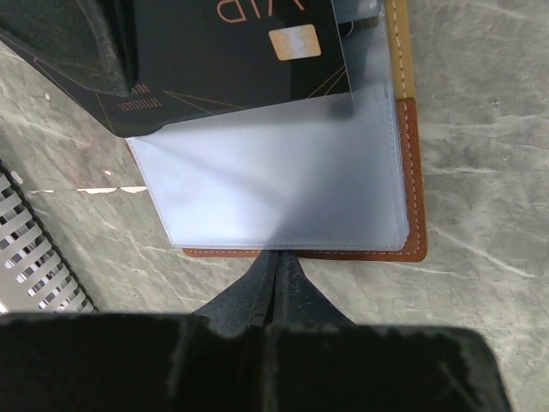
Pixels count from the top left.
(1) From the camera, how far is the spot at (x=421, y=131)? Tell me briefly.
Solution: From the lens, the spot at (x=421, y=131) is about 10.7 centimeters away.
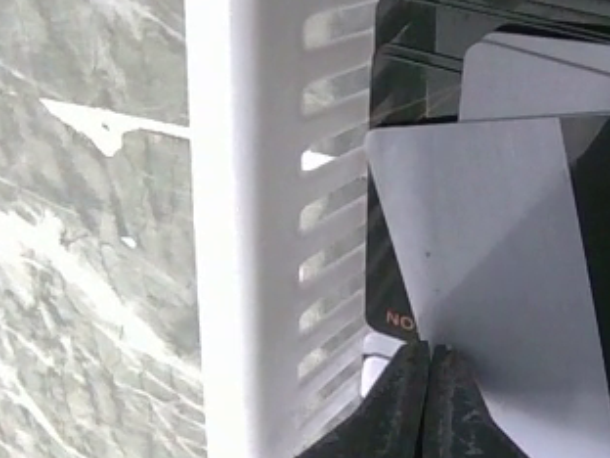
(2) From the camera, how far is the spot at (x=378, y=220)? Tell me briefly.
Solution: From the lens, the spot at (x=378, y=220) is about 14.1 centimeters away.
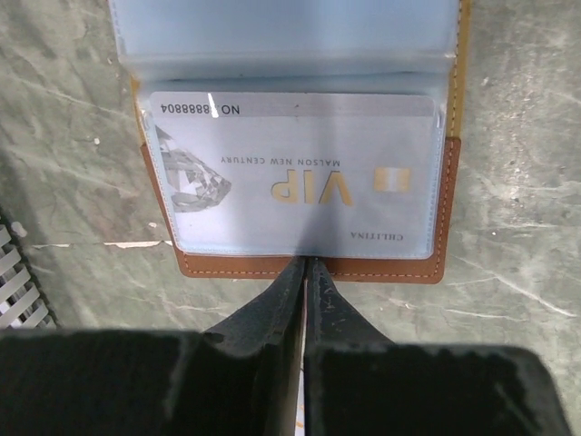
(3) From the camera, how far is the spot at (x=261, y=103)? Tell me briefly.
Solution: From the lens, the spot at (x=261, y=103) is about 11.7 centimeters away.
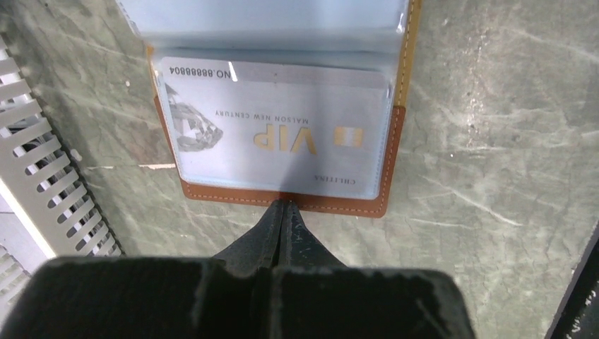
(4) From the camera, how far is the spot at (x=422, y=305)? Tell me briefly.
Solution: From the lens, the spot at (x=422, y=305) is about 3.1 centimeters away.
